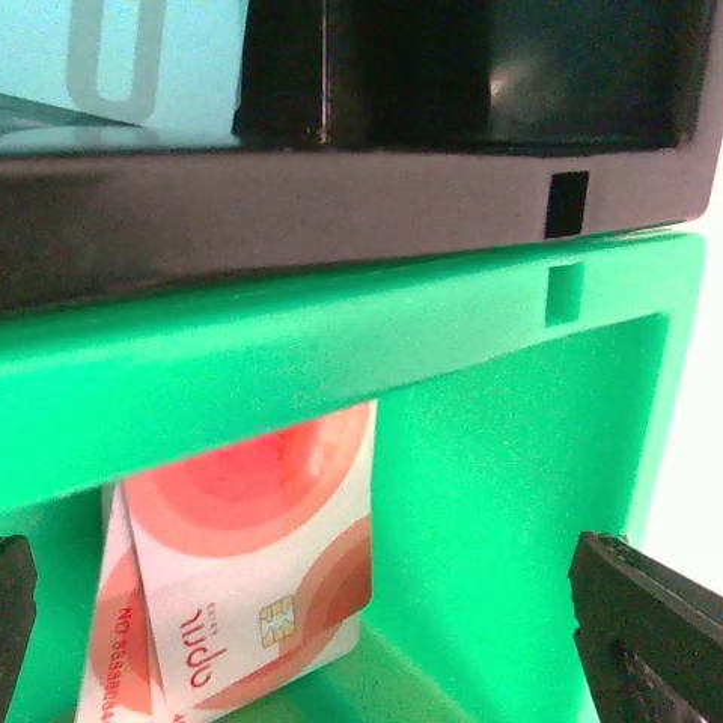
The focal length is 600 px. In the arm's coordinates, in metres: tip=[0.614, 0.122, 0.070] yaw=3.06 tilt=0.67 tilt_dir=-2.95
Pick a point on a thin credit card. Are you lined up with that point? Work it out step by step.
Thin credit card: at (155, 64)
Going straight down, the gripper lands at: (224, 504)
Offset right in the image ≈ -0.007 m
Offset up in the image ≈ 0.078 m
Image right, in the arm's axes = (cos(yaw), sin(yaw)) = (cos(3.06), sin(3.06)) = (-0.997, 0.082)
Image up, in the arm's axes = (-sin(yaw), cos(yaw)) = (-0.082, -0.997)
Move = offset right * image right + offset up * image up = -0.007 * (-0.997, 0.082) + 0.078 * (-0.082, -0.997) = (0.001, -0.078) m
Target = tip + move = (0.614, 0.122) + (0.001, -0.078) = (0.615, 0.044) m
Distance to move = sqrt(0.001^2 + (-0.078)^2) = 0.078 m
Lined up (within 0.02 m)? 0.078 >= 0.02, so no
